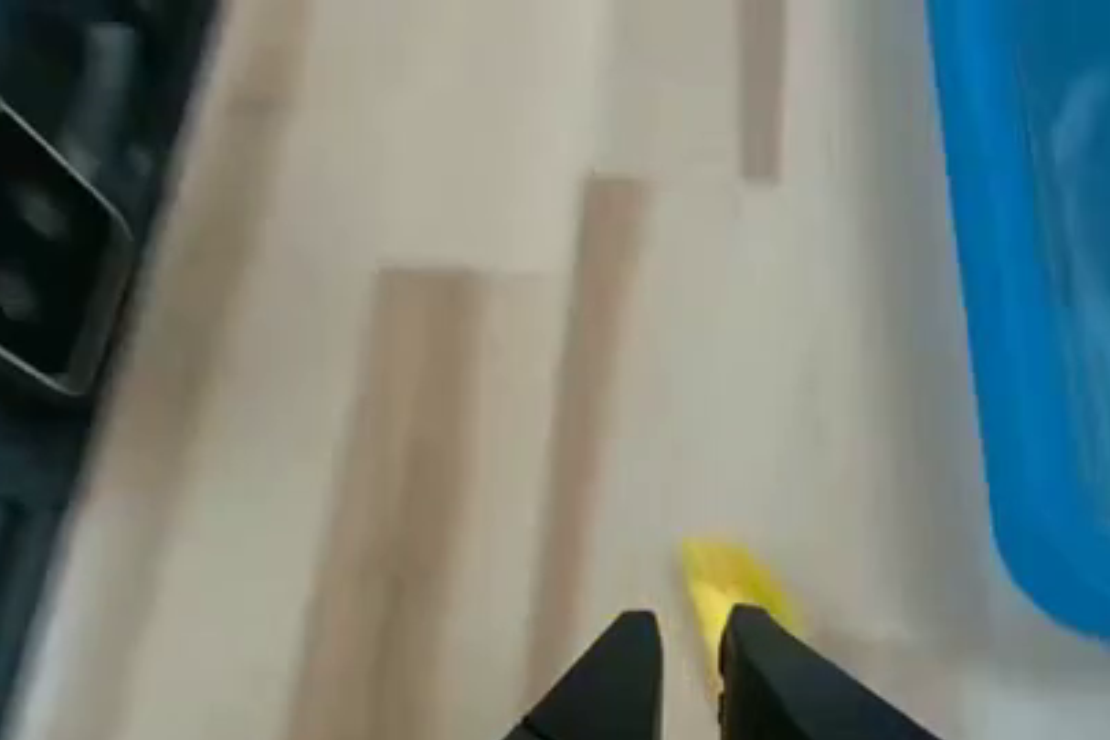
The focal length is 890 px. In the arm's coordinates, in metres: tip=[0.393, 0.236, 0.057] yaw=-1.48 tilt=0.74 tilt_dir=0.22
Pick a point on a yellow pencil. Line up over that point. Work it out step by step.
Yellow pencil: at (727, 579)
Spot straight below the gripper: (691, 713)
Error right in the image ≈ 0.007 m
Error up in the image ≈ 0.023 m
Image right, in the arm's axes = (cos(yaw), sin(yaw)) = (cos(-1.48), sin(-1.48)) = (0.091, -0.996)
Image up, in the arm's axes = (-sin(yaw), cos(yaw)) = (0.996, 0.091)
Move = error right · image right + error up · image up = 0.007 · (0.091, -0.996) + 0.023 · (0.996, 0.091) = (0.024, -0.005) m
Target = tip + move = (0.393, 0.236) + (0.024, -0.005) = (0.417, 0.231) m
Length of the move = √(0.024² + (-0.005)²) = 0.025 m
Lined up before the move (within 0.02 m)? 0.025 ≥ 0.02, so no
